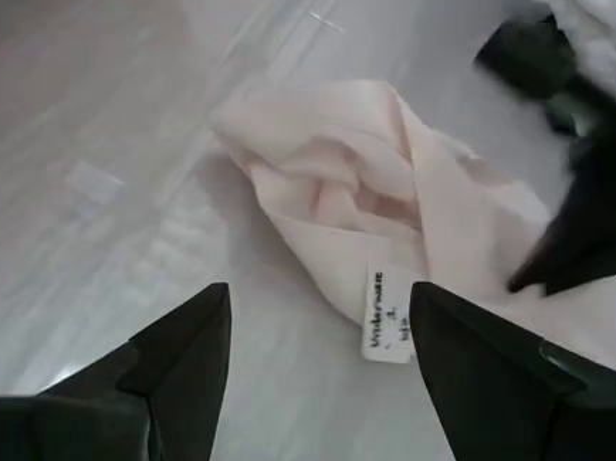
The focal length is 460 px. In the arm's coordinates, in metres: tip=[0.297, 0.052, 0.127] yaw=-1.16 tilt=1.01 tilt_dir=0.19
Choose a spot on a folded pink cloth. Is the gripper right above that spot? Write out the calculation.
Folded pink cloth: at (372, 199)
Where the gripper would land: (216, 420)
Offset right in the image ≈ 0.081 m
Offset up in the image ≈ 0.127 m
Image right, in the arm's axes = (cos(yaw), sin(yaw)) = (cos(-1.16), sin(-1.16)) = (0.399, -0.917)
Image up, in the arm's axes = (-sin(yaw), cos(yaw)) = (0.917, 0.399)
Move = offset right · image right + offset up · image up = 0.081 · (0.399, -0.917) + 0.127 · (0.917, 0.399) = (0.149, -0.024) m
New position = tip + move = (0.297, 0.052) + (0.149, -0.024) = (0.446, 0.028) m
Distance to move = √(0.149² + (-0.024)²) = 0.151 m
Lined up (within 0.02 m)? 0.151 ≥ 0.02, so no
